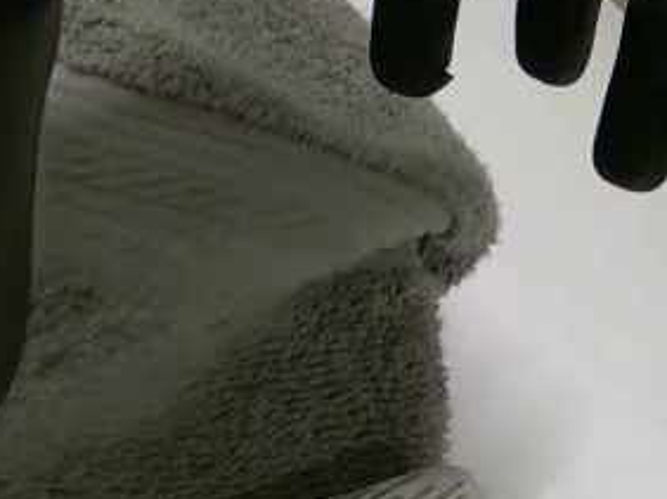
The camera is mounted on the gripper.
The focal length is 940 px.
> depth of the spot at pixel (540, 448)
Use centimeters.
Estimated at 36.2 centimeters.
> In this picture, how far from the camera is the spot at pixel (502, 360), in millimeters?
386 millimeters, roughly.
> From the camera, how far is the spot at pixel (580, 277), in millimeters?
It's roughly 454 millimeters from the lens.
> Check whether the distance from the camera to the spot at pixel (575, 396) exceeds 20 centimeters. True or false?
true
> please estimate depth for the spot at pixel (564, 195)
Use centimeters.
49.3 centimeters or so.
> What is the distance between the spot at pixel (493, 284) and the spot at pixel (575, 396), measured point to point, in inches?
Somewhere around 2.4 inches.
